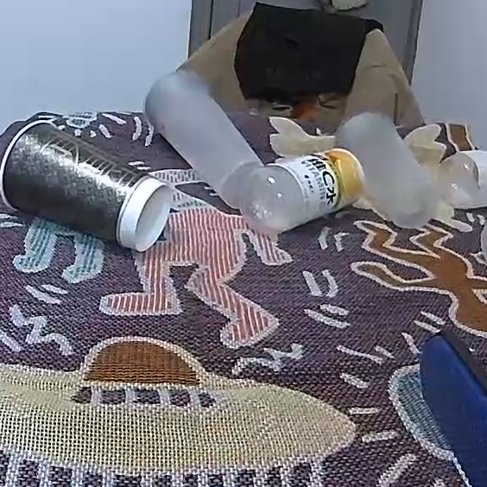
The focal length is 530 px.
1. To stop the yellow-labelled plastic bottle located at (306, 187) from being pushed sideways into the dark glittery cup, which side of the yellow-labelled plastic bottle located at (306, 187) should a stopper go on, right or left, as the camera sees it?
left
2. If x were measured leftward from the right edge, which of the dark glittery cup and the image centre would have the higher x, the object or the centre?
the object
